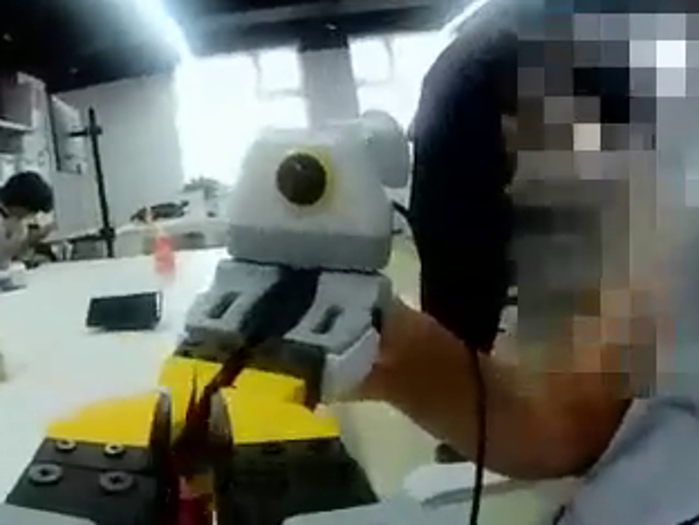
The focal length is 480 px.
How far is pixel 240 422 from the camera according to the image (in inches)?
3.57

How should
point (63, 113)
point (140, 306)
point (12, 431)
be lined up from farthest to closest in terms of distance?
point (63, 113) > point (140, 306) > point (12, 431)

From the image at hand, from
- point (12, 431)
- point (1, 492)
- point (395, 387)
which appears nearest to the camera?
point (395, 387)

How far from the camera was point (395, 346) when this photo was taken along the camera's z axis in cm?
27.4

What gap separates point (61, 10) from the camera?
117.11 inches

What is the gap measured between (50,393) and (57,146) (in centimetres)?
161.0

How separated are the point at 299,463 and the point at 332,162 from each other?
13.9cm

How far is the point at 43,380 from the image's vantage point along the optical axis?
634 millimetres

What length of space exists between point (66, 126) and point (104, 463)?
2296 millimetres

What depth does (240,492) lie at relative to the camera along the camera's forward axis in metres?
0.069

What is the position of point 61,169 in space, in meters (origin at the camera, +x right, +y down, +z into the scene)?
(-1.270, -0.392, 1.786)

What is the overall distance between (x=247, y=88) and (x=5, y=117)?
2687mm

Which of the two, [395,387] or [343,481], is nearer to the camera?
[343,481]

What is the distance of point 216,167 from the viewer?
4949 millimetres

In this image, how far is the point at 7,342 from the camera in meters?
0.792

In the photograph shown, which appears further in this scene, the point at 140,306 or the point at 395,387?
the point at 140,306

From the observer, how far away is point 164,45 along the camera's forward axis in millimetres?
4584

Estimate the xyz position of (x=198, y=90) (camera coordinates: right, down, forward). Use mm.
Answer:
(-1655, -1917, 4832)

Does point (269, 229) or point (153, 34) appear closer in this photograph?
point (269, 229)

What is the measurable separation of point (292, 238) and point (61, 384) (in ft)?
2.033

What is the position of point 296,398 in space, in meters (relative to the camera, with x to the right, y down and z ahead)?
(-0.014, 0.042, 0.143)

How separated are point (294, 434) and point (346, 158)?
13.1cm

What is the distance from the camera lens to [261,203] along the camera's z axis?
204 mm
